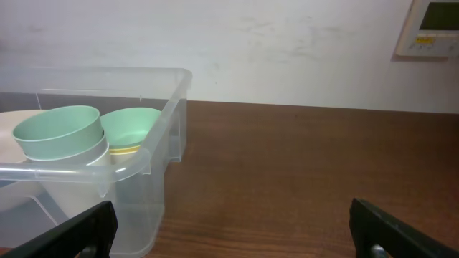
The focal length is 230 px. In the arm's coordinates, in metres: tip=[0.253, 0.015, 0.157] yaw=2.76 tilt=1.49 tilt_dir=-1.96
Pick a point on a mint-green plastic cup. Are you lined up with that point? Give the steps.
Mint-green plastic cup: at (128, 122)
Going straight down, the gripper lands: below the picture
Offset right in the picture ≈ -0.175 m
Offset up in the picture ≈ 0.299 m
Picture right, in the arm's axes = (cos(yaw), sin(yaw)) = (cos(2.76), sin(2.76)) = (-0.928, 0.372)
Picture up, in the arm's axes = (-sin(yaw), cos(yaw)) = (-0.372, -0.928)
Move = offset right * picture right + offset up * picture up = -0.175 * (-0.928, 0.372) + 0.299 * (-0.372, -0.928) = (0.051, -0.343) m
Goal = tip + move = (0.253, 0.015) + (0.051, -0.343) = (0.304, -0.328) m
Distance to move = sqrt(0.051^2 + (-0.343)^2) = 0.347 m
Lined up (within 0.02 m)? 0.347 >= 0.02, so no
